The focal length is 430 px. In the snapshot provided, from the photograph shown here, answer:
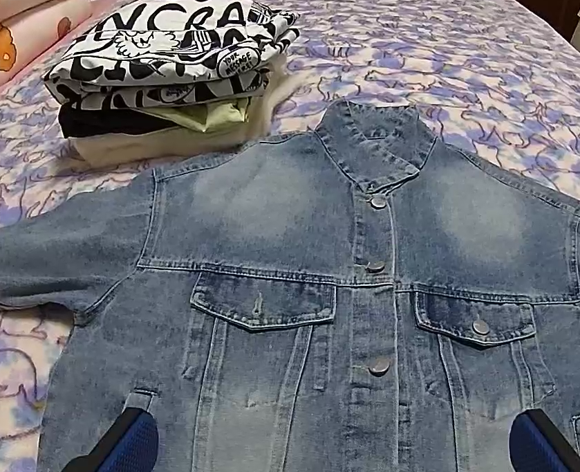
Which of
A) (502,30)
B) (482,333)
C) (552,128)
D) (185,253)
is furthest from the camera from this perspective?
(502,30)

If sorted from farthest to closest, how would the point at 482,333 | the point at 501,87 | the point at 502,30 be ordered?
1. the point at 502,30
2. the point at 501,87
3. the point at 482,333

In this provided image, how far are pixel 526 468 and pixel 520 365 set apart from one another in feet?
0.900

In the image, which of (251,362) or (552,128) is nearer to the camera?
(251,362)

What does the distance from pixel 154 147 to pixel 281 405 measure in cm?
38.9

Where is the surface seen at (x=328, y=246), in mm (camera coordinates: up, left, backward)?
(-11, -38, -424)

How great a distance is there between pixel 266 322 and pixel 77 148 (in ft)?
1.310

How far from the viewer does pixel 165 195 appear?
0.481 metres

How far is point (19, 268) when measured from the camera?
40.1 centimetres

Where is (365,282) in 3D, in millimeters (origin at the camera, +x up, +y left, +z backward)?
(-43, -70, -390)

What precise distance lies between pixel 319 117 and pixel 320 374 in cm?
39.5

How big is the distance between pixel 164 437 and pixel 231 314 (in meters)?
0.122

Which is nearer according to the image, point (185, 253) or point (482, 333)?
point (482, 333)

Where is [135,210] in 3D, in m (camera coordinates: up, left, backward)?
(0.033, 0.175, -0.462)

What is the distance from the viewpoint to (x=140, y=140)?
53.6cm

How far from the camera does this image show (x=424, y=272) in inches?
15.71

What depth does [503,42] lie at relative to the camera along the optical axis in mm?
878

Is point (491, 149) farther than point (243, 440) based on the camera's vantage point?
Yes

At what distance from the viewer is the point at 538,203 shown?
46.6 cm

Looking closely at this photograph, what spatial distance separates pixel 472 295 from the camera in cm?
38.0

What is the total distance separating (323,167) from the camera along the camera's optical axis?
50.4cm

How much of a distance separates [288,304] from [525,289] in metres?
0.239

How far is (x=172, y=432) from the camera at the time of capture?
11.29 inches
